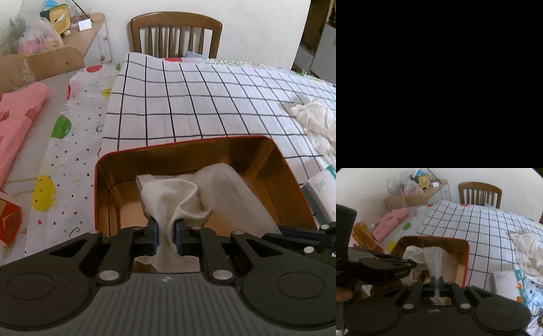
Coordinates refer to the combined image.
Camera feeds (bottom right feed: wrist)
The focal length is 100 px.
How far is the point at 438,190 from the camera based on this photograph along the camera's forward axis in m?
0.640

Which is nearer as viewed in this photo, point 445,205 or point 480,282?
point 480,282

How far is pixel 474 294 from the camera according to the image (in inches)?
2.70

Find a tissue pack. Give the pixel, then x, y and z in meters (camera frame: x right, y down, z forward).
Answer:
[506, 284], at (0.146, 0.059, 0.158)

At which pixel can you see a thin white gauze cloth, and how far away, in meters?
(434,258), 0.174 meters

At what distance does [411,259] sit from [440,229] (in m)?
0.195

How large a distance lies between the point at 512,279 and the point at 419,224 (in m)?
0.377

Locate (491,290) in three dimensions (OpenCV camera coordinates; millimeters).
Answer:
(120, 75, 180)

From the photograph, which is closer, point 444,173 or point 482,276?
point 482,276

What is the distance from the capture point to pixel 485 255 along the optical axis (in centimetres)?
23.8

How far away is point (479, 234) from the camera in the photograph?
0.286 meters

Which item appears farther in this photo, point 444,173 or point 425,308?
point 444,173

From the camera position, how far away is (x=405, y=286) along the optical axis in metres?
0.085

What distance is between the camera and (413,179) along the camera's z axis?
2.005 ft

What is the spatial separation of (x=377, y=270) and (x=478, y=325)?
10.3cm

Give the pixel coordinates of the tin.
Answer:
(466, 257)

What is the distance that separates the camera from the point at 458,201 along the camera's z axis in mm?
1002

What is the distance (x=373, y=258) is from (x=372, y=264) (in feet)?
0.091

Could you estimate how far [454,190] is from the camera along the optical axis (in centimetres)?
89.3

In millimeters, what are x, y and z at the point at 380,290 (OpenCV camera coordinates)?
(-129, 77, 181)
